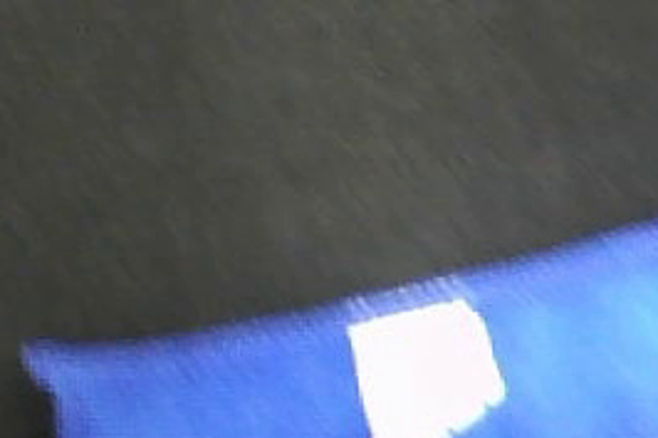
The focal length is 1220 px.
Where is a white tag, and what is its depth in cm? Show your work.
Location: (424, 379)
Edge pixels: (361, 404), (498, 372)
Size in the image = sqrt((498 - 361)**2 + (404 - 372)**2) = 141 px
Actual size ~ 2.8 cm
Distance from the camera = focal length * actual size / size in the image = 1220 * 2.8 / 141 = 24.2 cm
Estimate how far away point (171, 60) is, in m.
0.257
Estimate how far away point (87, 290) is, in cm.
23.5
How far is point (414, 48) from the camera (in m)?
0.273
